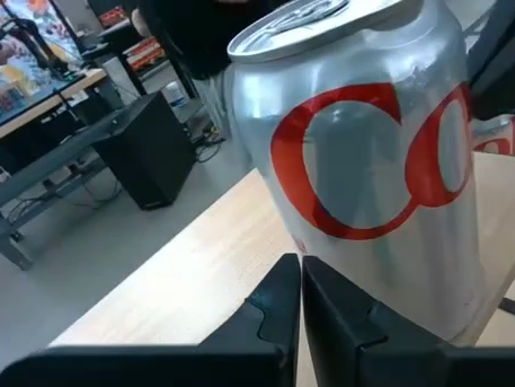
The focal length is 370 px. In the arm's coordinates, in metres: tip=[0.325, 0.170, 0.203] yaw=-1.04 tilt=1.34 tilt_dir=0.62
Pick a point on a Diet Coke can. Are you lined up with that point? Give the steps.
Diet Coke can: at (347, 97)
Spot straight below the gripper: (351, 385)
Error right in the image ≈ 0.026 m
Error up in the image ≈ 0.009 m
Image right, in the arm's axes = (cos(yaw), sin(yaw)) = (cos(-1.04), sin(-1.04)) = (0.506, -0.862)
Image up, in the arm's axes = (-sin(yaw), cos(yaw)) = (0.862, 0.506)
Move = error right · image right + error up · image up = 0.026 · (0.506, -0.862) + 0.009 · (0.862, 0.506) = (0.021, -0.018) m
Goal = tip + move = (0.325, 0.170) + (0.021, -0.018) = (0.346, 0.152) m
Distance to move = √(0.021² + (-0.018)²) = 0.028 m
Lined up (within 0.02 m)? 0.028 ≥ 0.02, so no
